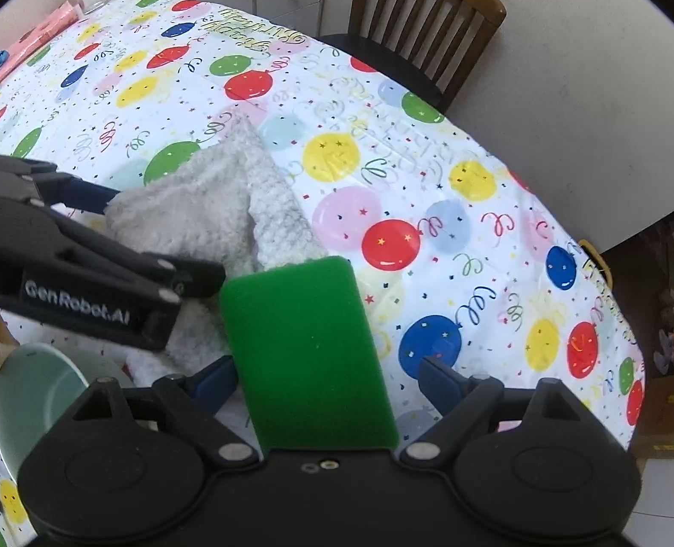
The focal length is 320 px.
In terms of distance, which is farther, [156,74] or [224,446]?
[156,74]

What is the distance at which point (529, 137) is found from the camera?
0.75 m

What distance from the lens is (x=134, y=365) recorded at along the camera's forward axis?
0.464 ft

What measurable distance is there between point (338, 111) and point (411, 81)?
0.66 m

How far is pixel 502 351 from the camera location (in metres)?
0.19

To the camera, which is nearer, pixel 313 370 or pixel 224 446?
pixel 224 446

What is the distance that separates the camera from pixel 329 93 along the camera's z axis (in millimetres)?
242

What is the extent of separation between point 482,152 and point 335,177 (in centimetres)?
13.8

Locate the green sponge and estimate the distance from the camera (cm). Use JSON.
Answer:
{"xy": [303, 350], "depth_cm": 14.1}

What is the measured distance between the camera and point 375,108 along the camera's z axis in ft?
0.80

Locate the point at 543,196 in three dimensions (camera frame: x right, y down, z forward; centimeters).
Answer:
(67.7, -26.1, 86.3)

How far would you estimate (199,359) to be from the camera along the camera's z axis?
15.2 cm

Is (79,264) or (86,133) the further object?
(86,133)

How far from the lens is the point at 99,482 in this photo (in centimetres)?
3.8

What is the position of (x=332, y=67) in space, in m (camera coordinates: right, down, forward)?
(-0.003, -0.197, 0.257)

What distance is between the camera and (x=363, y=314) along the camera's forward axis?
0.15 metres

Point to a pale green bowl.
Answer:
[33,388]

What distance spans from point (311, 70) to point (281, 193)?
0.15 m

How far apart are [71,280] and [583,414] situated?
0.499ft
